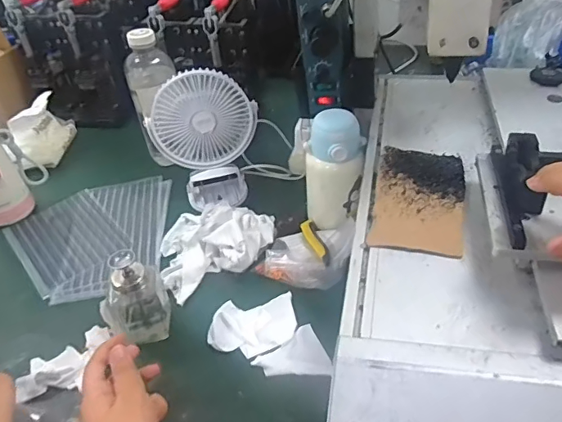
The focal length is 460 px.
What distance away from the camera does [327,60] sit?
612mm

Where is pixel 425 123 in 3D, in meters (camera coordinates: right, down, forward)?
(0.203, -0.122, 0.618)

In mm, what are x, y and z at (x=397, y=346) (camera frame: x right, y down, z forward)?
(96, 108, 377)

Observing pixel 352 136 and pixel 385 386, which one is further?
pixel 352 136

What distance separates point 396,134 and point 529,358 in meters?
0.34

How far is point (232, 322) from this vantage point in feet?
1.91

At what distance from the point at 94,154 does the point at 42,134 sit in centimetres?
9.2

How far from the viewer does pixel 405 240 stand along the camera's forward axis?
0.45 m

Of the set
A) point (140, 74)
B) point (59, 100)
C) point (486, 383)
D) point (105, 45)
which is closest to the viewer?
point (486, 383)

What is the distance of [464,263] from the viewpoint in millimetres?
432

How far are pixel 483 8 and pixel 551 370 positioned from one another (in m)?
0.31

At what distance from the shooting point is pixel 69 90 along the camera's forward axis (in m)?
1.06

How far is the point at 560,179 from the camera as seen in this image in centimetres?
32.9

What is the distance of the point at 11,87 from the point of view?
97.3cm

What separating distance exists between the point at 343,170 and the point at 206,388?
30.6 cm

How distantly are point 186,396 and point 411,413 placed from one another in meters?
0.27

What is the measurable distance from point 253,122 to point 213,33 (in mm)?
191

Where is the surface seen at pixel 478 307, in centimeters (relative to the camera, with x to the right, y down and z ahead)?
(17.4, 8.3, 39.9)

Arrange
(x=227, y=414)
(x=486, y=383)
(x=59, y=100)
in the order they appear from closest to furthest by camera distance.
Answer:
(x=486, y=383) → (x=227, y=414) → (x=59, y=100)

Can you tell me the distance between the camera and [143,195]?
31.05 inches

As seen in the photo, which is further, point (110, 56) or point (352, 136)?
point (110, 56)

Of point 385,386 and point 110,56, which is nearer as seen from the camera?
point 385,386

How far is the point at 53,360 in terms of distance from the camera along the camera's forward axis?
22.76 inches
